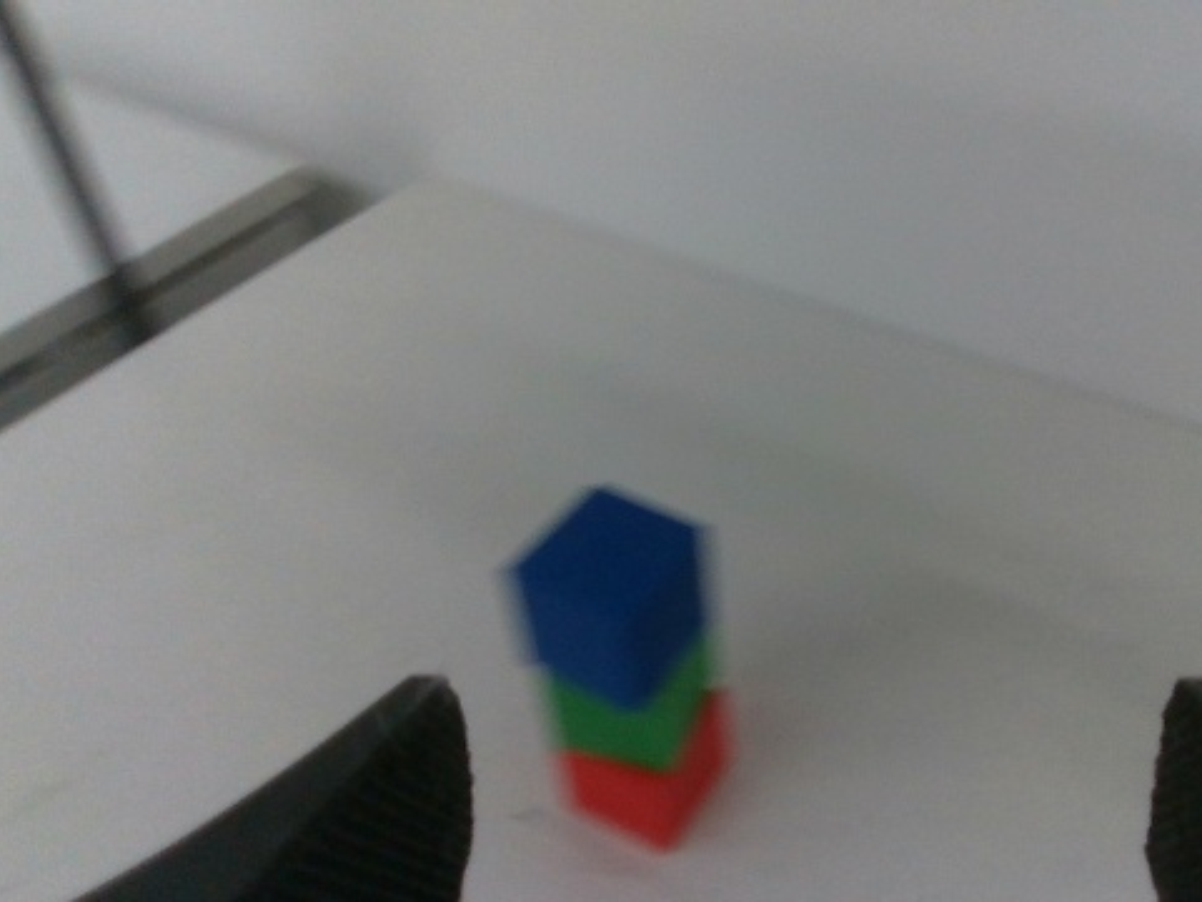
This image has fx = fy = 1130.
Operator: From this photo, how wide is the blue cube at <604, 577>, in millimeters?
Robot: About 66 millimeters
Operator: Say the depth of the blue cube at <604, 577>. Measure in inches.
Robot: About 14.7 inches
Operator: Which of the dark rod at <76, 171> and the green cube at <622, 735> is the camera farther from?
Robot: The dark rod
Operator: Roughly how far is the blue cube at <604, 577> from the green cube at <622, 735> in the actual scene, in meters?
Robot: About 0.081 meters
